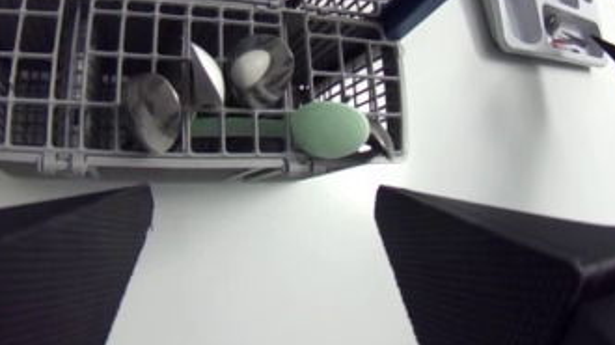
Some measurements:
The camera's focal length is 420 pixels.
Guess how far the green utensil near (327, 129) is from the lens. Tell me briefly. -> From the viewpoint of this photo, the green utensil near (327, 129) is 16.7 centimeters away.
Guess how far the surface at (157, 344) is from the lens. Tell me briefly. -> From the viewpoint of this photo, the surface at (157, 344) is 25.7 centimeters away.
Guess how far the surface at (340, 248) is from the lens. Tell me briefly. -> From the viewpoint of this photo, the surface at (340, 248) is 32.0 centimeters away.
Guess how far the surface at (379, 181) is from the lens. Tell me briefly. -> From the viewpoint of this photo, the surface at (379, 181) is 34.2 centimeters away.
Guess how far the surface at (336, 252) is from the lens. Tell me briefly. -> From the viewpoint of this photo, the surface at (336, 252) is 31.9 centimeters away.
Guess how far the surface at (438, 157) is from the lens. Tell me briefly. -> From the viewpoint of this photo, the surface at (438, 157) is 37.3 centimeters away.
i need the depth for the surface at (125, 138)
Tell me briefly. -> The surface at (125, 138) has a depth from the camera of 15.6 centimeters.
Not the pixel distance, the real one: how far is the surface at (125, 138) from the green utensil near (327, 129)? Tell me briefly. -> Straight-line distance, the surface at (125, 138) to the green utensil near (327, 129): 8.0 centimeters.
